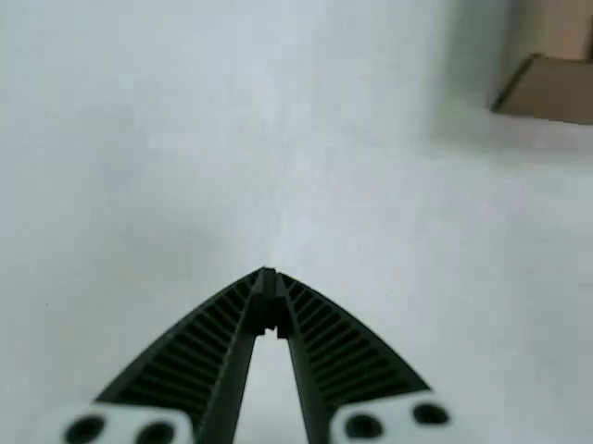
nearer the camera? the spot at (511,396) or the spot at (310,104)
Options: the spot at (511,396) | the spot at (310,104)
=> the spot at (511,396)
Looking at this photo, is the spot at (70,340) or the spot at (397,420) farther from where the picture was taken?
Options: the spot at (70,340) | the spot at (397,420)
=> the spot at (70,340)
how far is the spot at (511,396) from the spot at (512,177) in real life
Options: 62 mm | 106 mm
=> 106 mm
Estimate, in the real 3D scene, the distance from the spot at (397,420) to the spot at (163,119).
Options: 121 mm | 63 mm | 234 mm
=> 234 mm
I want to know how far the spot at (163,119) is from the camera.
Options: 170 mm | 261 mm
=> 261 mm
How far is the spot at (67,272) beyond the spot at (512,177) as seen from the camera?
Options: 36 mm | 24 mm
=> 36 mm
Measure how far the spot at (67,272) and the spot at (70,340) are from each other.
Options: 26 mm | 17 mm | 11 mm | 40 mm
=> 40 mm
